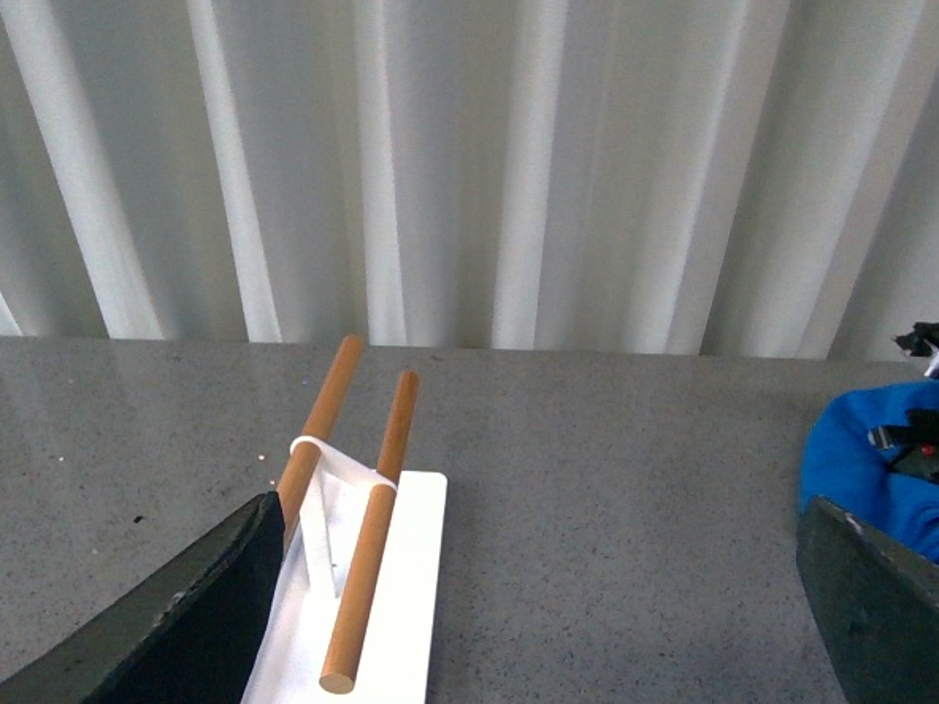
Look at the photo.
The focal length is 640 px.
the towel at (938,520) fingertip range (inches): 18
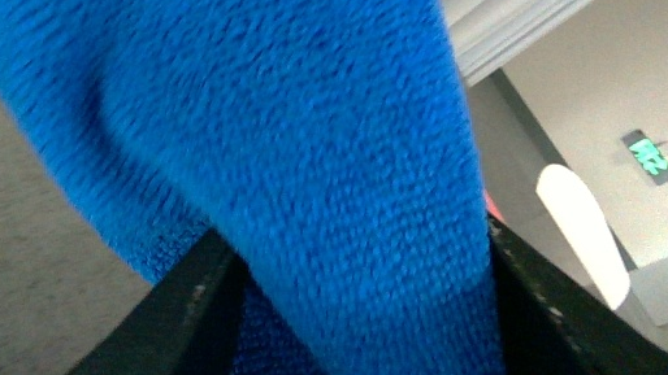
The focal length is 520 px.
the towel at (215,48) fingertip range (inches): 2
